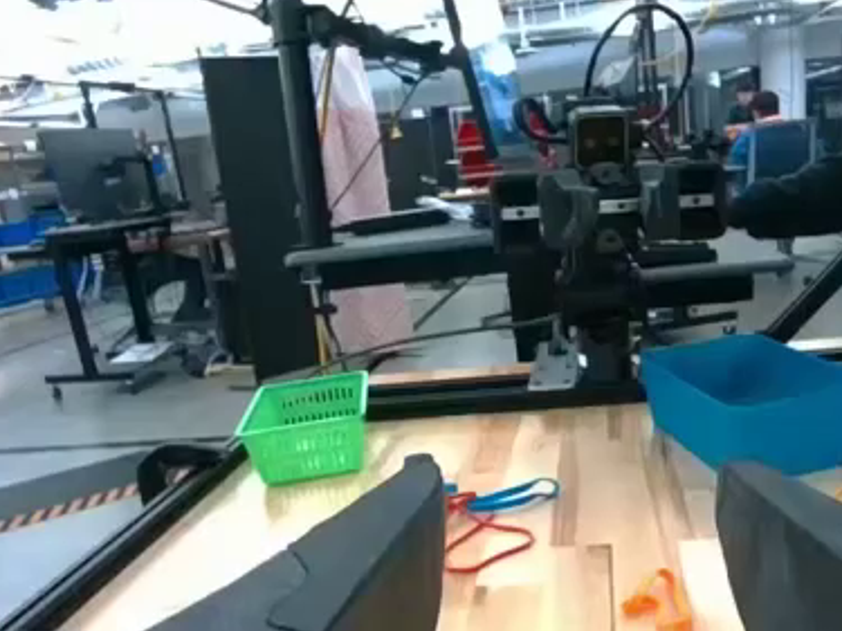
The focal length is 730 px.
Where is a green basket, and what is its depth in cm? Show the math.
Position in the image: (290, 450)
Edges: (242, 439), (364, 421)
Size in the image = sqrt((364 - 242)^2 + (439 - 421)^2) = 123 px
Physical size: about 10.5 cm
Depth = focal length * physical size / size in the image = 730 * 10.5 / 123 = 62.3 cm
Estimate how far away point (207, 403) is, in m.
3.85
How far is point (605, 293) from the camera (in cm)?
72.2
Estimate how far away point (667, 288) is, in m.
1.09
